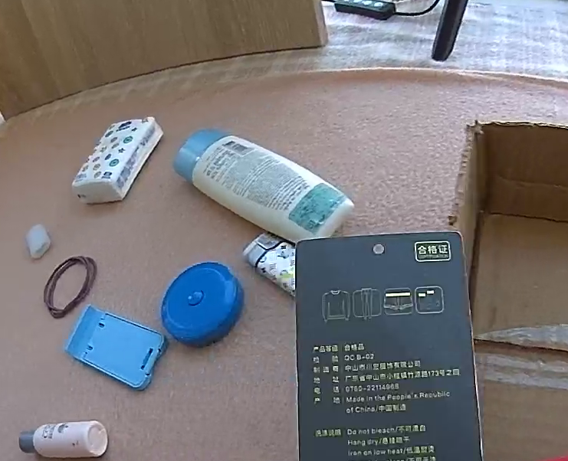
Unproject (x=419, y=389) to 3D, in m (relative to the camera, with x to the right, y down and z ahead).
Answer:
(0.035, 0.041, 0.113)

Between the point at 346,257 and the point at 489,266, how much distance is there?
12.1 centimetres

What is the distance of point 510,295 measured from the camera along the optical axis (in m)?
0.21

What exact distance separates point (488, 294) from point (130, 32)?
47.2 centimetres

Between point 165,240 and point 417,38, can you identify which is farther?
point 417,38

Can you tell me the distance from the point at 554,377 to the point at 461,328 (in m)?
0.10

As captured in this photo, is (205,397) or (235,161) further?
(235,161)

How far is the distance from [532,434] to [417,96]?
253 millimetres

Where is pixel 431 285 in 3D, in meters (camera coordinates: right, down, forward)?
(0.040, 0.015, 0.124)

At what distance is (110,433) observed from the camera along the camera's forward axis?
0.25 m

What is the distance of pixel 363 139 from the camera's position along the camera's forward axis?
0.32 meters

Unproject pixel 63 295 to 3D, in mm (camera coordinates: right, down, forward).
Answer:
(-172, 39, 336)

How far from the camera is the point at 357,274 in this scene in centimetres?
13.2

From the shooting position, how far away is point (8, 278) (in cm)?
38.8

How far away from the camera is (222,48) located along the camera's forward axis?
0.47 metres

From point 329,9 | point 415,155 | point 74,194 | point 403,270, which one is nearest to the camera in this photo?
point 403,270

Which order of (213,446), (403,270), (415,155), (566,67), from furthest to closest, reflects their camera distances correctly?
(566,67), (415,155), (213,446), (403,270)

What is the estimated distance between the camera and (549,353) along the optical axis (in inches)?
7.28

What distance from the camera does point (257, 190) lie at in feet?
0.93

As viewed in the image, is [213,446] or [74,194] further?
[74,194]

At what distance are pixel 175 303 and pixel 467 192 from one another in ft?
0.56

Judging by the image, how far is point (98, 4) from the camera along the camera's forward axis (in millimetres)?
473

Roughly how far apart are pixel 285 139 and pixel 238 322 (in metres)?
0.15
